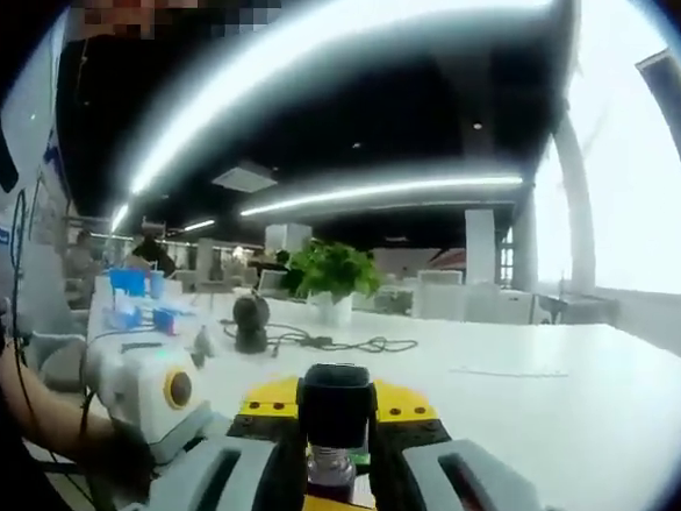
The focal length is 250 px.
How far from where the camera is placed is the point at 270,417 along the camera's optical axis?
7.2 cm

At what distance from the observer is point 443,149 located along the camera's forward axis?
2774 millimetres

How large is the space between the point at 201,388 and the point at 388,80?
2.434 metres

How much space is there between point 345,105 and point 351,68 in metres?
0.525

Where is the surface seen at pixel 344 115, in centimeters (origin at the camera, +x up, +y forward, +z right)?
(151.6, 236.7, 3.5)

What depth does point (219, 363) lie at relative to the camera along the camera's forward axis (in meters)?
0.434

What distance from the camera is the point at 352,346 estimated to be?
632 mm

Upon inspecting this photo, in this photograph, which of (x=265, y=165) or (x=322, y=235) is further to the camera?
(x=322, y=235)

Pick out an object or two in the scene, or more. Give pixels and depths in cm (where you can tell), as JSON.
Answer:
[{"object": "potted plant", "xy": [334, 276], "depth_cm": 87.0}, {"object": "black cable", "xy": [348, 346]}, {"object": "long white table", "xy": [568, 407]}]

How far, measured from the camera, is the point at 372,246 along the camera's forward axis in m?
4.869

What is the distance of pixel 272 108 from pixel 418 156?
1.962 meters

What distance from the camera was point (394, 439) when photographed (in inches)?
2.40

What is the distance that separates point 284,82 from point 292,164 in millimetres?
1614

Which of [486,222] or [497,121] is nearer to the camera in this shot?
[497,121]

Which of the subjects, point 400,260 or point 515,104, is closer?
point 515,104

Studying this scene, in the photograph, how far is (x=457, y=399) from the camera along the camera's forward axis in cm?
31.2

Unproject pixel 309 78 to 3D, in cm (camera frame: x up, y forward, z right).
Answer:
(162.4, 182.2, -29.3)

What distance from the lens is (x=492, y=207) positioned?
3985 mm
